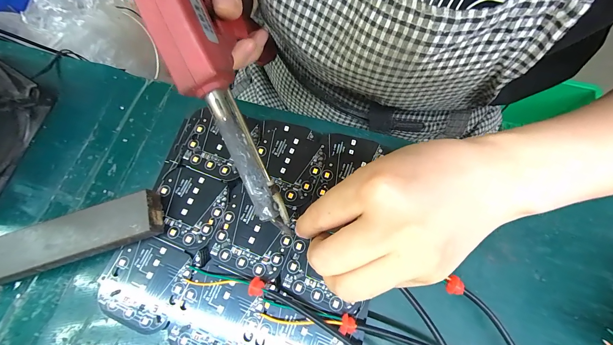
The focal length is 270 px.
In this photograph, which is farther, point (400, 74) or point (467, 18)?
point (400, 74)

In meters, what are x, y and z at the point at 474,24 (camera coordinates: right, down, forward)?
(0.083, -0.073, 0.134)

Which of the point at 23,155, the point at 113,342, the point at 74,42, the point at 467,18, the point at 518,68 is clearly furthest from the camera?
the point at 74,42

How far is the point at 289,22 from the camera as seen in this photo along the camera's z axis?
19.0 cm

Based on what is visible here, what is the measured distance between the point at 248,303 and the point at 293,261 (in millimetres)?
38

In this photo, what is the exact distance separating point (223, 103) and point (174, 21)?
46 mm

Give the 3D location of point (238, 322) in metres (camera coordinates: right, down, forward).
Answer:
(-0.043, 0.094, 0.170)

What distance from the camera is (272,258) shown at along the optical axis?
18.2 cm

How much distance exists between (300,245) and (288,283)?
25mm

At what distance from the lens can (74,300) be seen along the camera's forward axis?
0.627ft

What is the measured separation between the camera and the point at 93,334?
184 millimetres

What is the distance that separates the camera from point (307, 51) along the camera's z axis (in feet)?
0.649

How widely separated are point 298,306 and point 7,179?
256mm

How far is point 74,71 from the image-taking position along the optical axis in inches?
10.17

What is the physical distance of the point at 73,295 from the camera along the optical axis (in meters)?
0.192

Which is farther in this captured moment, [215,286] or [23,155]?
[23,155]

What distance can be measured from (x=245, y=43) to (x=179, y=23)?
6.9 cm

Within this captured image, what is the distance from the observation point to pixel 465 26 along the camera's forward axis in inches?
5.35

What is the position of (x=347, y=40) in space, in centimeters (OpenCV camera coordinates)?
(2.7, -8.6, 17.8)

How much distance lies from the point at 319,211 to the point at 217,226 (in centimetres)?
8.6

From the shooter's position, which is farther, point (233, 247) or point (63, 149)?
point (63, 149)

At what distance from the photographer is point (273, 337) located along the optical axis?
0.167 m

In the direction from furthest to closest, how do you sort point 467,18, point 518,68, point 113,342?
point 113,342 > point 518,68 > point 467,18
